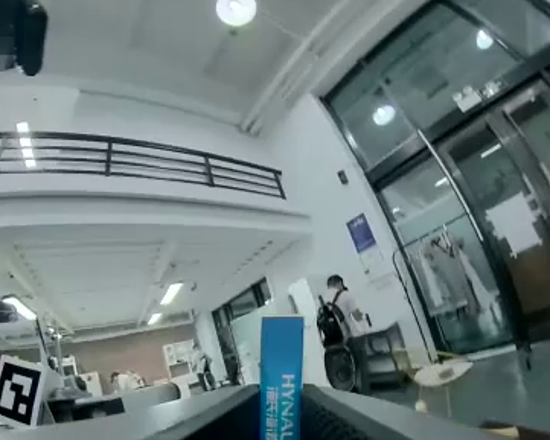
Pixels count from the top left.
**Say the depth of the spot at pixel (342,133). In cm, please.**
Somewhere near 341.5 cm.

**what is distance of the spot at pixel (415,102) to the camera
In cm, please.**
Roughly 261.5 cm from the viewpoint.

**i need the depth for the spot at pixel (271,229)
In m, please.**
Looks like 2.905 m.

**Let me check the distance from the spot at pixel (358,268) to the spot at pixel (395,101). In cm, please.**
About 228.8 cm, straight-line.

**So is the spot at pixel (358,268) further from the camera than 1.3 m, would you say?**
Yes.

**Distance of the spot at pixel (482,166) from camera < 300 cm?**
Yes.

